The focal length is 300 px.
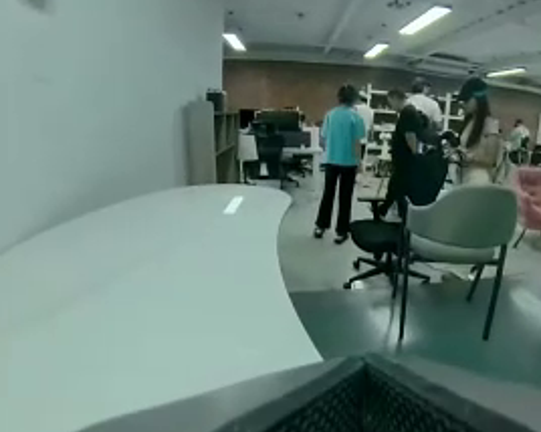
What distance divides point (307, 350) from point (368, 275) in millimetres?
2056

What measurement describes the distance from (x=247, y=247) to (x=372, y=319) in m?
1.187

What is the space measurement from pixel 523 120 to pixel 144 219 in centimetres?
570.2

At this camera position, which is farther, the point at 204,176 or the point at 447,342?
the point at 204,176

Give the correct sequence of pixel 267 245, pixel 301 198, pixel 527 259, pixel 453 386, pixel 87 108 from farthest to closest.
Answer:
pixel 301 198 → pixel 527 259 → pixel 87 108 → pixel 267 245 → pixel 453 386

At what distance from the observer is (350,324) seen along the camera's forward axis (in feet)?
4.850

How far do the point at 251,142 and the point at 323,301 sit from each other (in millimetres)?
1288

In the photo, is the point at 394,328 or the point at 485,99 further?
the point at 485,99

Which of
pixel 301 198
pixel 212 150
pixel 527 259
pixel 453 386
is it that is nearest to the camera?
pixel 453 386

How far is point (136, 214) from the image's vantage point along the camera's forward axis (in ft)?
2.463

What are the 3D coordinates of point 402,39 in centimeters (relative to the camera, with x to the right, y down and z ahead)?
(202.9, -295.8, 422.8)

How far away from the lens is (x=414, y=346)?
1.257 meters

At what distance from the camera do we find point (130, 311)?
1.271 ft

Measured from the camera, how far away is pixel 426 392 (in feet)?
0.214

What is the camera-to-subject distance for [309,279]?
2.383 metres

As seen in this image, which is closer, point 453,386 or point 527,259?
point 453,386

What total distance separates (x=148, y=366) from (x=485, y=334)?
59.64 inches

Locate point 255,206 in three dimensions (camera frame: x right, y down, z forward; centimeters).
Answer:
(-3.9, -2.3, 79.5)

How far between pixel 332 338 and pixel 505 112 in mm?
4966

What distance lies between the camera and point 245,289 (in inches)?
17.07

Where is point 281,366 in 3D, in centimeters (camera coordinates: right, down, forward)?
(0.6, 15.1, 29.4)

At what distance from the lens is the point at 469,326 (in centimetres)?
131.4

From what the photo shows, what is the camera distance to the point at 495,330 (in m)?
1.237
